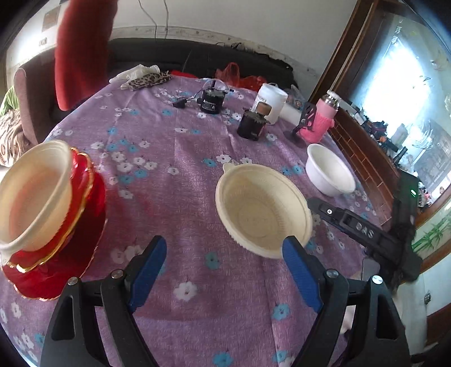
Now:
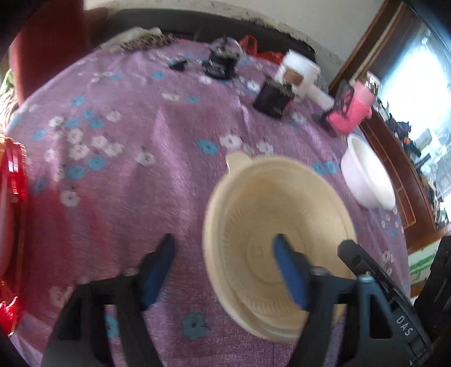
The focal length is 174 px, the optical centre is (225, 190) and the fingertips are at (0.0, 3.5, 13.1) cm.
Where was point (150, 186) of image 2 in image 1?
[179, 186]
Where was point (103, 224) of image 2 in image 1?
[152, 207]
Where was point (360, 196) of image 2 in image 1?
[322, 188]
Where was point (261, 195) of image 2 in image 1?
[244, 185]
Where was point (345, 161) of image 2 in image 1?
[308, 165]
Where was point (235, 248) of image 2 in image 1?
[231, 214]
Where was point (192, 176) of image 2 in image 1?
[203, 179]
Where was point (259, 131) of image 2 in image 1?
[242, 150]
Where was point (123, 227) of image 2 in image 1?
[166, 208]
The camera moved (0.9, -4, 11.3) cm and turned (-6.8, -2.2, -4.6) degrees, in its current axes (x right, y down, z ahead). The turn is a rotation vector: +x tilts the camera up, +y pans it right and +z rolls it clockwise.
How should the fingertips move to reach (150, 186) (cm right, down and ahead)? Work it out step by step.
Match in image 1: (179, 186)
Lens distortion: too large to triangulate
Depth by eye ~ 14.6 cm
Right of the camera ~ -6.7 cm
Down from the camera ~ -0.4 cm
Offset = (right, down, depth) - fingertips = (-6.7, -0.4, 14.6) - (0.0, 3.5, 13.1) = (-6.7, -3.9, 1.5) cm
Would the fingertips close on that exact spot? no
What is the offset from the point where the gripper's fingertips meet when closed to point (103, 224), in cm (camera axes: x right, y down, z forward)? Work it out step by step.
Match in image 1: (152, 207)
Lens distortion: too large to triangulate
Depth by eye ~ 11.5 cm
Right of the camera ~ -10.0 cm
Down from the camera ~ 2.8 cm
Offset = (right, down, depth) - fingertips = (-10.0, 2.8, 11.5) - (0.0, 3.5, 13.1) = (-10.0, -0.7, -1.6) cm
Would the fingertips close on that exact spot? no
